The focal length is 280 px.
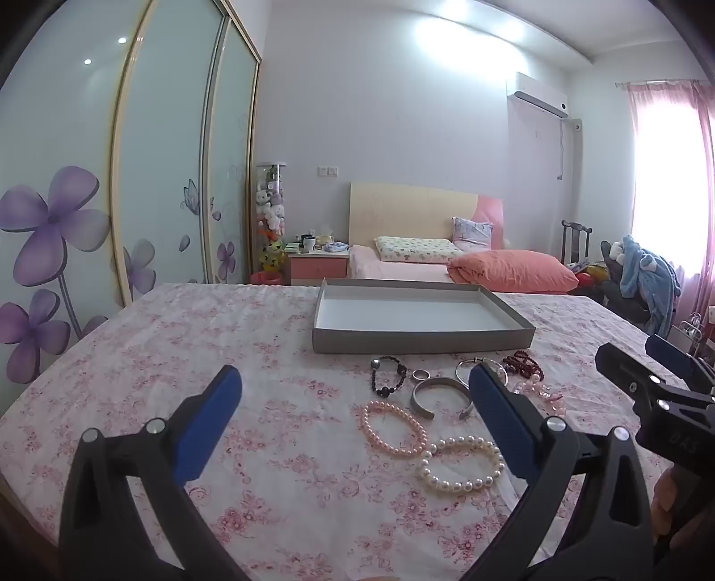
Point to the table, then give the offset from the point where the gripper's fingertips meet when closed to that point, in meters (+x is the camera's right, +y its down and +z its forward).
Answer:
[157, 358], offset (-0.263, 0.053, 0.154)

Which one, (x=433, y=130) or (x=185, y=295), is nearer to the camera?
(x=185, y=295)

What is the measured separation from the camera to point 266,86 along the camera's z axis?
1.855 metres

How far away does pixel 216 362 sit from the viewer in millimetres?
300

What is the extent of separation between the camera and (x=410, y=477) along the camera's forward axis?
17.7 centimetres

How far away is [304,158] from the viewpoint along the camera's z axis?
2142 mm

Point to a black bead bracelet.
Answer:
[388, 376]

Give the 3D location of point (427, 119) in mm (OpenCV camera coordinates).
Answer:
(645, -1560, 2087)

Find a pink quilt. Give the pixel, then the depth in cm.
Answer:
(514, 271), 126.3 cm

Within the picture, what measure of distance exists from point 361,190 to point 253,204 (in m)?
0.954

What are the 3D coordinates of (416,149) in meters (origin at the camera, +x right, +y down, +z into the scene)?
(0.534, -1.273, 2.180)

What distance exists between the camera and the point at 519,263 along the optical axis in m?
1.304

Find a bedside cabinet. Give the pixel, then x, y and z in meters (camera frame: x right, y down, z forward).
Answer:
(318,264), at (-0.289, -0.210, 2.097)

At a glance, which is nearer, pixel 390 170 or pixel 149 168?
pixel 149 168

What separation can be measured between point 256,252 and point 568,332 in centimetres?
232.6

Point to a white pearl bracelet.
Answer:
[460, 465]

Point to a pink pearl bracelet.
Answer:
[393, 428]

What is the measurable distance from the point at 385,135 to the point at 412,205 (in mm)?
679

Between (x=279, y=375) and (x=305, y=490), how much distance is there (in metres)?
0.149

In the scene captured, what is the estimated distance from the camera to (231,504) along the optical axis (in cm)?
13.8

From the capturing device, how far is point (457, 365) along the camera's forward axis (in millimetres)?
322

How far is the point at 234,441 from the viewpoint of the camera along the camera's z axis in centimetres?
19.6

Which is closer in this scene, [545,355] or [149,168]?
[545,355]
